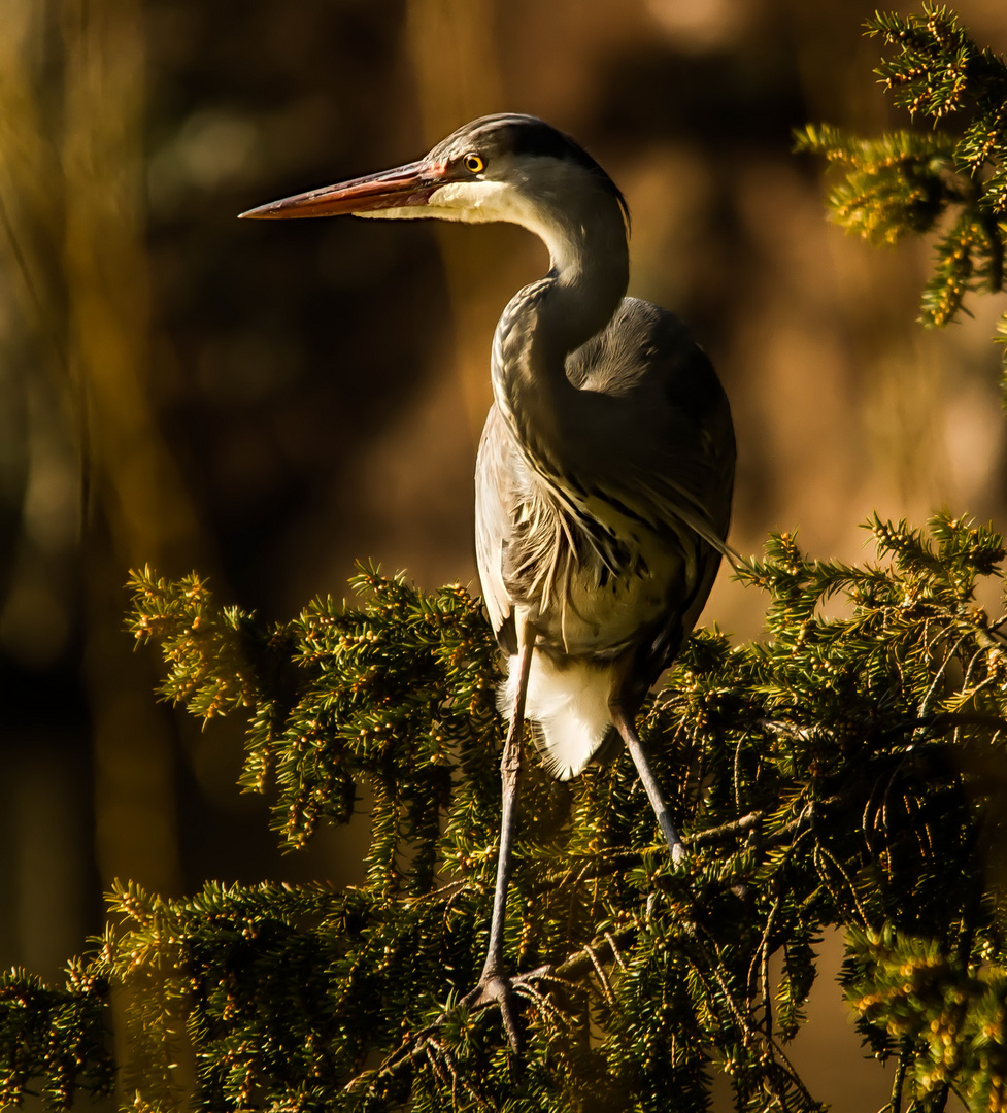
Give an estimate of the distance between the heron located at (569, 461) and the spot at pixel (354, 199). roughly 24.7 centimeters
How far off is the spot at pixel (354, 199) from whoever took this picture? Looks like 119.0 centimeters.
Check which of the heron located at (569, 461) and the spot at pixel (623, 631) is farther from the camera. The spot at pixel (623, 631) is further.
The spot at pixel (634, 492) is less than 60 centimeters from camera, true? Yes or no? no
